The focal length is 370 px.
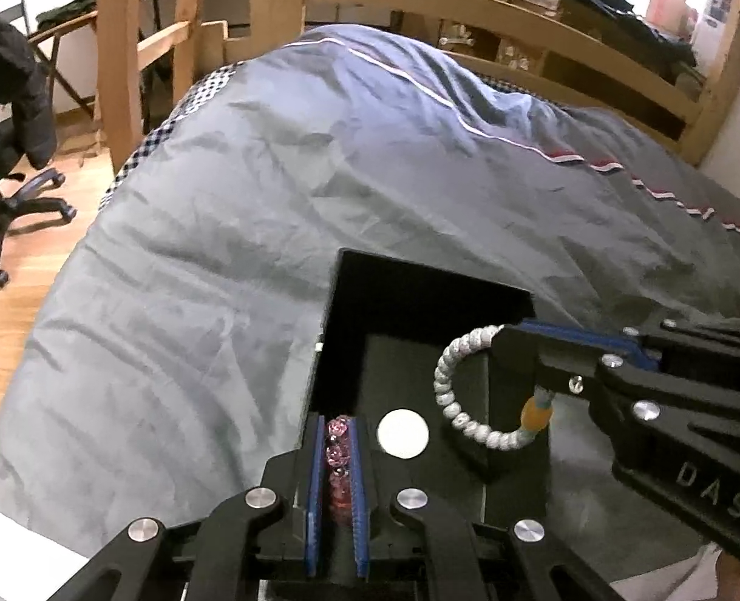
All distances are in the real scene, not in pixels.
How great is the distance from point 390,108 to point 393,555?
39.0cm

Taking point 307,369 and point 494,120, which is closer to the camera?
point 307,369

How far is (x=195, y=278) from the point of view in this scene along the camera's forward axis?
0.697 feet

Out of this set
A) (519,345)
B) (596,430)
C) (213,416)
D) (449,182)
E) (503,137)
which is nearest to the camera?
(519,345)

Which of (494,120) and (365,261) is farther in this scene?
(494,120)

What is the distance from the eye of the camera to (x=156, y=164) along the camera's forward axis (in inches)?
9.34

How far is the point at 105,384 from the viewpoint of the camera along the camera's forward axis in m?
0.15

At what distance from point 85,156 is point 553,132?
71.80 inches

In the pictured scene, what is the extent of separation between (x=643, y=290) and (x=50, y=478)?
1.533 feet

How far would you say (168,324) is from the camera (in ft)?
0.62

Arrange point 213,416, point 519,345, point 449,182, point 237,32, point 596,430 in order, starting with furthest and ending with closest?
point 237,32, point 449,182, point 596,430, point 213,416, point 519,345

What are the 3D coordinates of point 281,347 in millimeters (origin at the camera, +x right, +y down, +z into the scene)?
(-53, 28, 221)

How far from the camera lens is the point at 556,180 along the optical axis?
15.53 inches

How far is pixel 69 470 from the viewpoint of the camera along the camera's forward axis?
0.388ft

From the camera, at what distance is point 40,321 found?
0.522 ft

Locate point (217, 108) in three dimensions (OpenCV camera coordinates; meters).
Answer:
(-0.121, -0.164, 0.264)

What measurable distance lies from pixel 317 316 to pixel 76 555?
0.20 metres

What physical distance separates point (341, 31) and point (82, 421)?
486mm

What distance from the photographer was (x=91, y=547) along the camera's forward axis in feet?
0.33

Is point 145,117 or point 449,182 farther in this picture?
point 145,117

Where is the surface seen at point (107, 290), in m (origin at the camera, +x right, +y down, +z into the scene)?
(-0.152, -0.010, 0.180)

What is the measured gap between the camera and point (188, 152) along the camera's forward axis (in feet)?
0.80

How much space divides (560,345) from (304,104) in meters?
0.28
